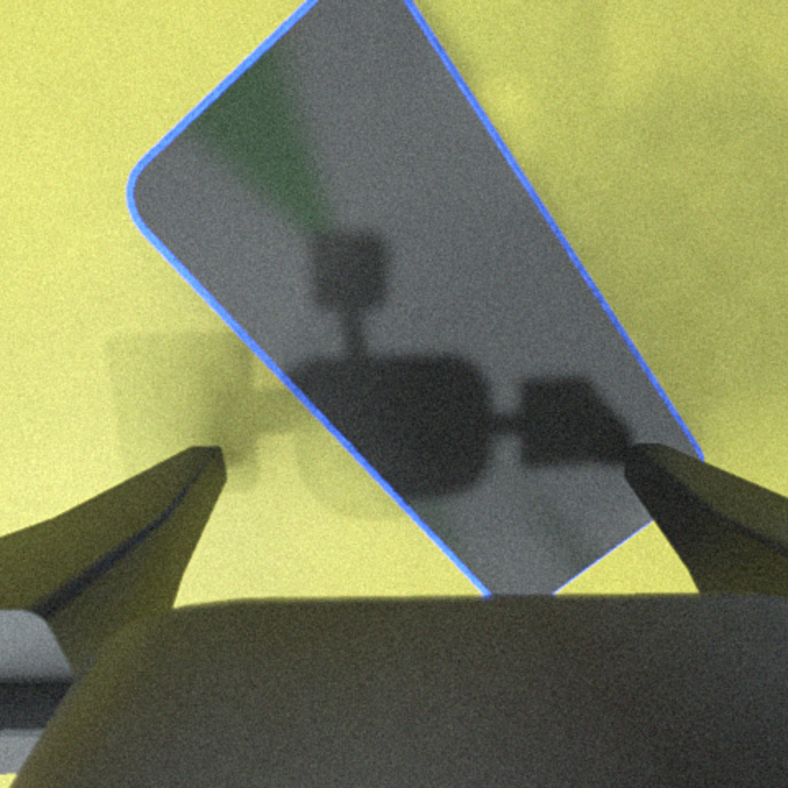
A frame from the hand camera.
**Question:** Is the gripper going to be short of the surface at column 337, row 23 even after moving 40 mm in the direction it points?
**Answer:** nope

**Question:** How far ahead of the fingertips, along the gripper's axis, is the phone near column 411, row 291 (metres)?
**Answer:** 0.008 m

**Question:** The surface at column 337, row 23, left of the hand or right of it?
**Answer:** left

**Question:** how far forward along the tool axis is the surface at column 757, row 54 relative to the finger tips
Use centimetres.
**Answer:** 3.2 cm

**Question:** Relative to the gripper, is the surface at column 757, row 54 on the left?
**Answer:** nope

